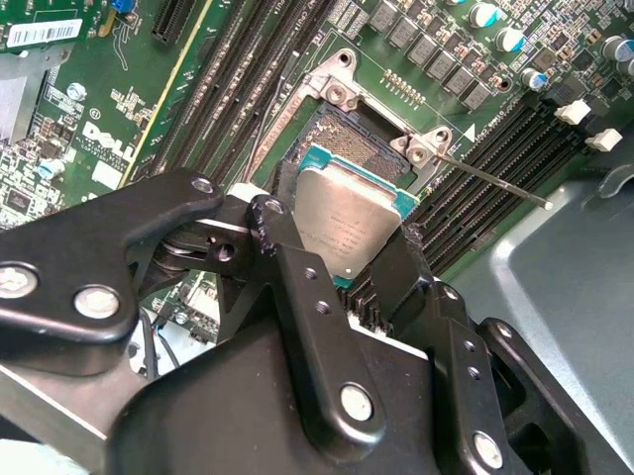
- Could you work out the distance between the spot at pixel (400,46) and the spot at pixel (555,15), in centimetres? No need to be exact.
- 6cm
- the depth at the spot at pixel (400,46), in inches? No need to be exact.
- 6in
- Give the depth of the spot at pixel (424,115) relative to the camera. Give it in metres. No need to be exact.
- 0.18m
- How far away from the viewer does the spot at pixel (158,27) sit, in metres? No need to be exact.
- 0.16m
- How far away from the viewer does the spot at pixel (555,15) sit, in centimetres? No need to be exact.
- 15cm
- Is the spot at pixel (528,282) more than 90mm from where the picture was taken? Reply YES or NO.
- YES
